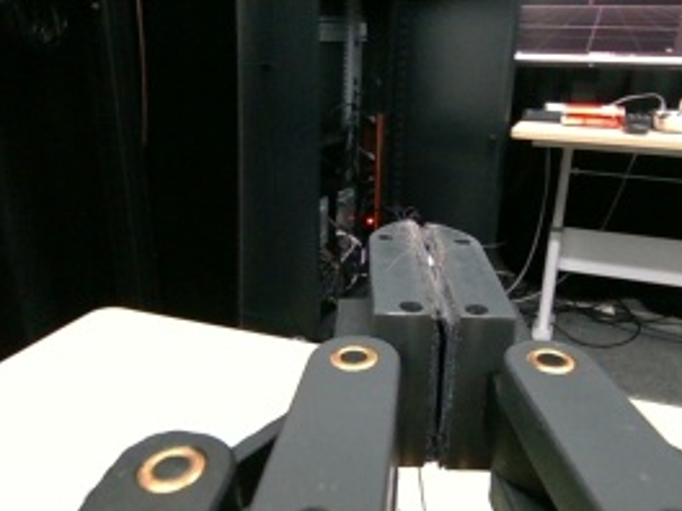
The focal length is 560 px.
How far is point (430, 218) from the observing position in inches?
73.98

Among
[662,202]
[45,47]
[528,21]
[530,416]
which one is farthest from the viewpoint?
[662,202]

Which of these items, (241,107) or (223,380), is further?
(241,107)

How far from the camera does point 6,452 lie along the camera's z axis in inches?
17.74

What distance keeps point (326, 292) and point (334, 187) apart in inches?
15.35

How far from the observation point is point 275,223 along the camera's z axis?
162.7 cm

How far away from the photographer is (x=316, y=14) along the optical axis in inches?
55.81

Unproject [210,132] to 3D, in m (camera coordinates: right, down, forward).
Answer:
(-0.316, -0.301, 1.390)

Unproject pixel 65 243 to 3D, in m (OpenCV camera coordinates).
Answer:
(-0.675, -0.029, 1.420)

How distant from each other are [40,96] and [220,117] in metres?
0.393

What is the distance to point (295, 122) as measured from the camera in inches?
60.13

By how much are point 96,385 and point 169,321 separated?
13.6cm

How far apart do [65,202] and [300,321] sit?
71.8 centimetres

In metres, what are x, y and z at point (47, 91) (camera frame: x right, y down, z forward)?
(-0.660, -0.372, 1.301)

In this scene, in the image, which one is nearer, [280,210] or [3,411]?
[3,411]

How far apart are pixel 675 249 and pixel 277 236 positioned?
3.941 feet

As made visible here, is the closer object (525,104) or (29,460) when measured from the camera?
(29,460)

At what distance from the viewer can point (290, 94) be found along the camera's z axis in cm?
150.6

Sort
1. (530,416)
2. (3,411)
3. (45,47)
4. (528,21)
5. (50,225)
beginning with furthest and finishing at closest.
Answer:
1. (528,21)
2. (50,225)
3. (45,47)
4. (3,411)
5. (530,416)

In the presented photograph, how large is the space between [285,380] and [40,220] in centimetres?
106.0

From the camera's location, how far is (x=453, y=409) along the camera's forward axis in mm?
82

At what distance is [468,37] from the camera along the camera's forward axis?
1.566 meters

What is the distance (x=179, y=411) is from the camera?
493 mm
